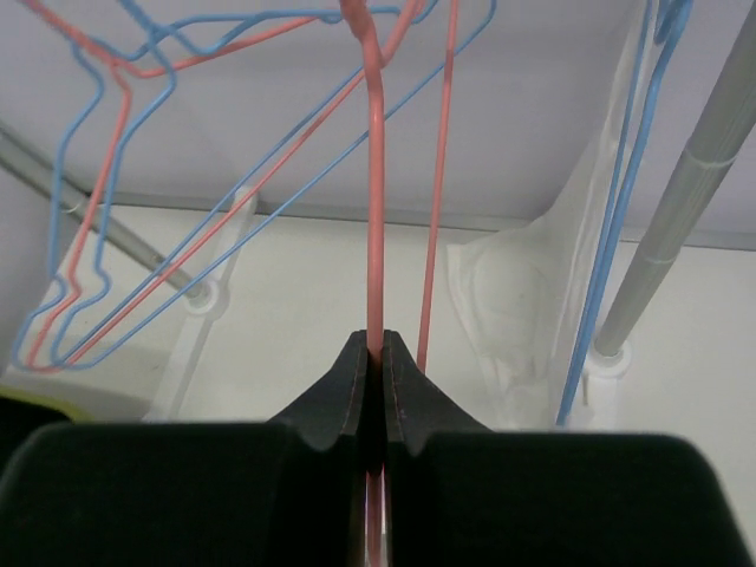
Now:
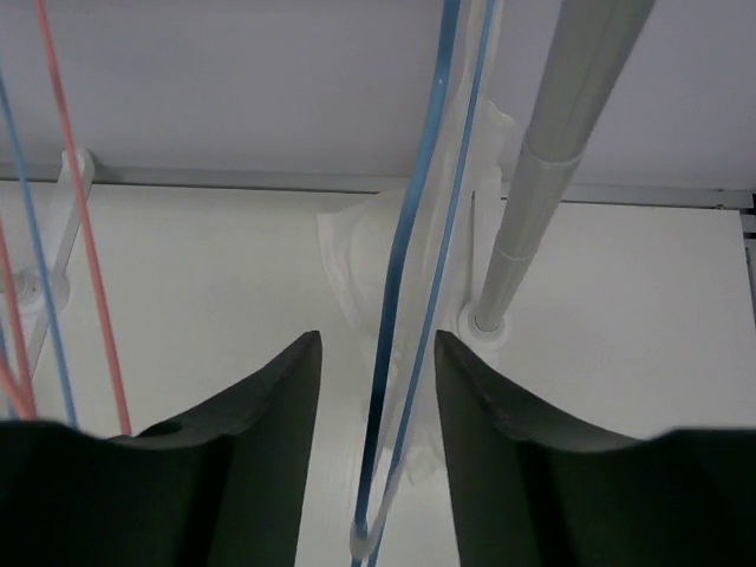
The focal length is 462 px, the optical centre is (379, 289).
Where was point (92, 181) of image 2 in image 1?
[255, 212]
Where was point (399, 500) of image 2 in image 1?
hidden
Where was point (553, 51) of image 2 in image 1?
[722, 76]
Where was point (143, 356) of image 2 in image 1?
[286, 359]
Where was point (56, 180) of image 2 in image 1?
[228, 210]
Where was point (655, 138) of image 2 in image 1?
out of view
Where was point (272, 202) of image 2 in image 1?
[404, 235]
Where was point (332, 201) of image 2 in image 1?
[458, 236]
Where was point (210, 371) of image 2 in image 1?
hidden
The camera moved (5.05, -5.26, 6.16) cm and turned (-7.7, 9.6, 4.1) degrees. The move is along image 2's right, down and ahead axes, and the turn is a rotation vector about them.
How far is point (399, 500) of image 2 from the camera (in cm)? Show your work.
Match in image 1: hidden, so can't triangulate
Depth by eye ≈ 45.4 cm
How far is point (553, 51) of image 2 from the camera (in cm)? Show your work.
Match in image 1: (722, 76)
Lens distortion: small
With the camera's turn undone = (722, 76) rotated by (7.7, -9.6, -4.1) degrees = (617, 1)
Shift in x = 617 − 553 = 64 px
Pixels from centre = 617 − 379 = 238 px
Depth = (focal length × move right − pixels from centre × move ahead) / shift = (462 × 5.05 − 238 × 6.16) / 64 = (2333.1 − 1466.08) / 64 = 867.02 / 64 = 13.5 cm
